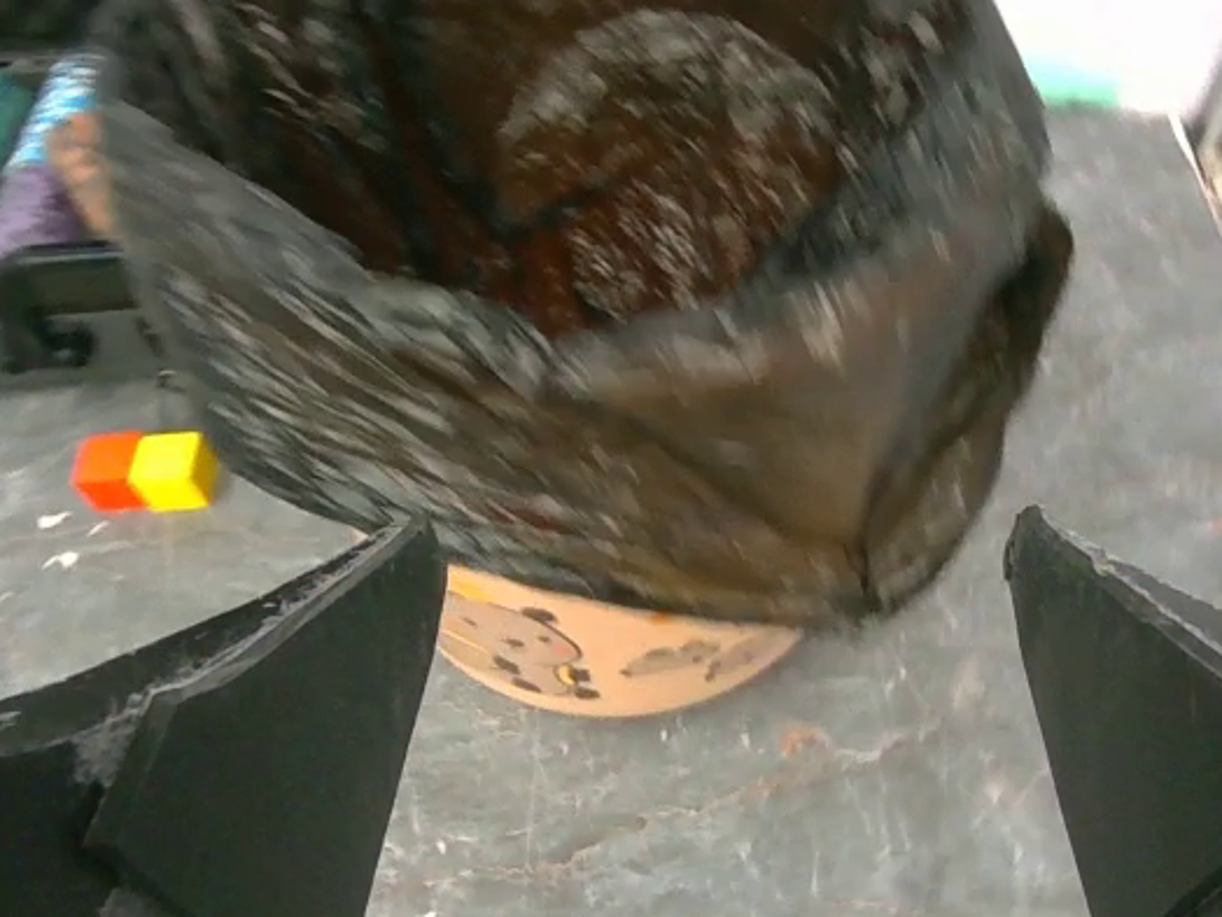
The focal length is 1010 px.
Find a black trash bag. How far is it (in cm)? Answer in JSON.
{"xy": [577, 141], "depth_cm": 40.0}
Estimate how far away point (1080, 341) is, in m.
0.545
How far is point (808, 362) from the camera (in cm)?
20.5
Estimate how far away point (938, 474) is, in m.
0.247
